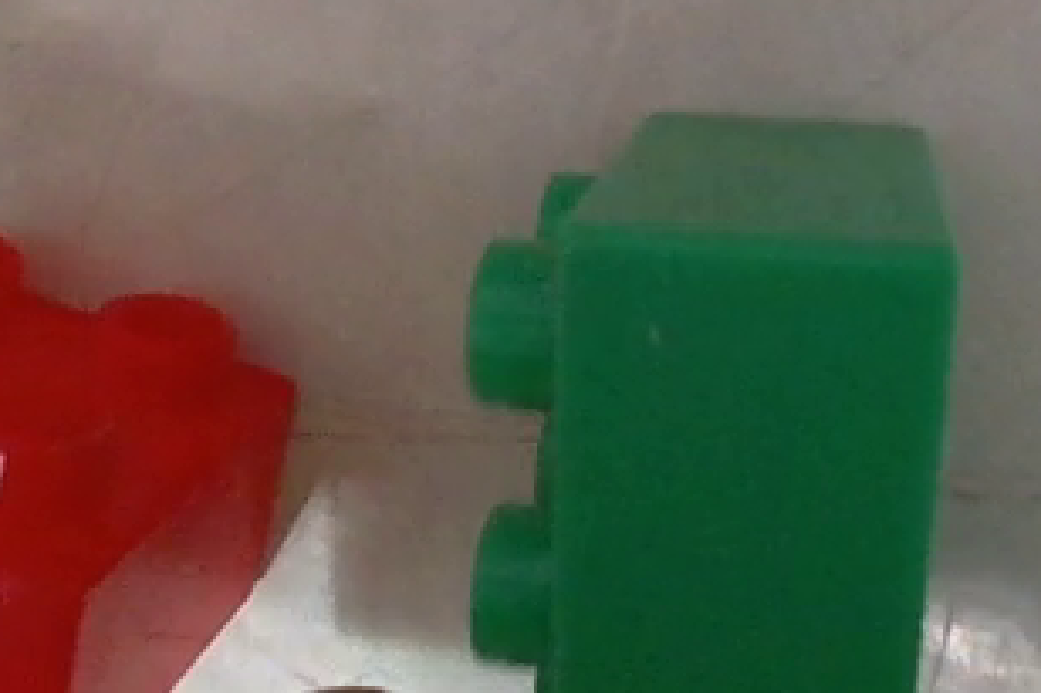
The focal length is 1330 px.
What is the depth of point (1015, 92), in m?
0.090
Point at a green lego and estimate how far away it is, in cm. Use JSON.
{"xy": [721, 319], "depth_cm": 6.3}
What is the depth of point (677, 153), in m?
0.080
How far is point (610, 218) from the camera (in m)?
0.065
